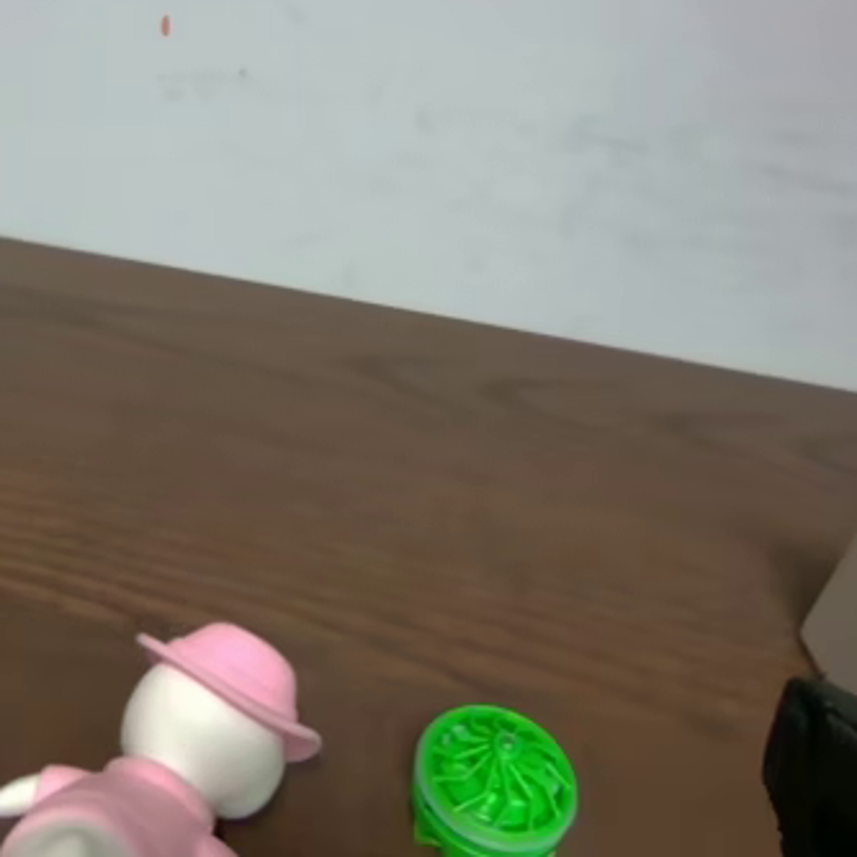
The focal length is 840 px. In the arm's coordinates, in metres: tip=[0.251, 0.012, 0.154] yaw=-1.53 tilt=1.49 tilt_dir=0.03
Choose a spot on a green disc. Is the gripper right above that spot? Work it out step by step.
Green disc: pixel (492, 788)
Going straight down, the gripper lands: below the image
Gap right in the image ~ 0.063 m
Gap up in the image ~ 0.097 m
Image right, in the arm's axes = (cos(yaw), sin(yaw)) = (cos(-1.53), sin(-1.53)) = (0.041, -0.999)
Image up, in the arm's axes = (-sin(yaw), cos(yaw)) = (0.999, 0.041)
Move = gap right * image right + gap up * image up = 0.063 * (0.041, -0.999) + 0.097 * (0.999, 0.041) = (0.099, -0.059) m
Goal = tip + move = (0.251, 0.012) + (0.099, -0.059) = (0.350, -0.047) m
Distance to move = sqrt(0.099**2 + (-0.059)**2) = 0.115 m
Lined up (within 0.02 m)? 0.115 >= 0.02, so no
